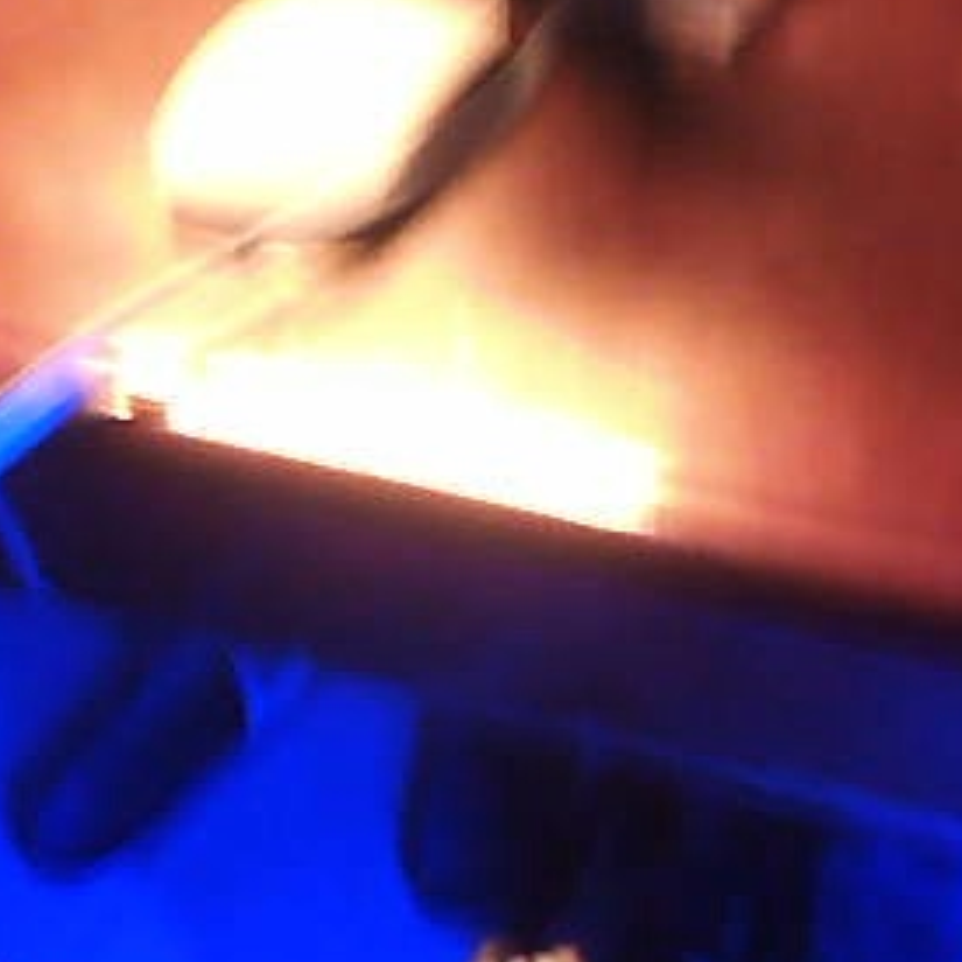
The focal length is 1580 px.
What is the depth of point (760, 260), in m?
0.337
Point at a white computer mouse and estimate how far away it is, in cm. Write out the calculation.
Position in the image: (309, 124)
Endpoints: (162, 103), (467, 103)
Size in pixels = 467 - 162 = 305 px
Actual size ~ 6.9 cm
Depth = focal length * actual size / size in pixels = 1580 * 6.9 / 305 = 35.7 cm
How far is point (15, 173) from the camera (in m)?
0.369
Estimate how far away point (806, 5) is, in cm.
43.6
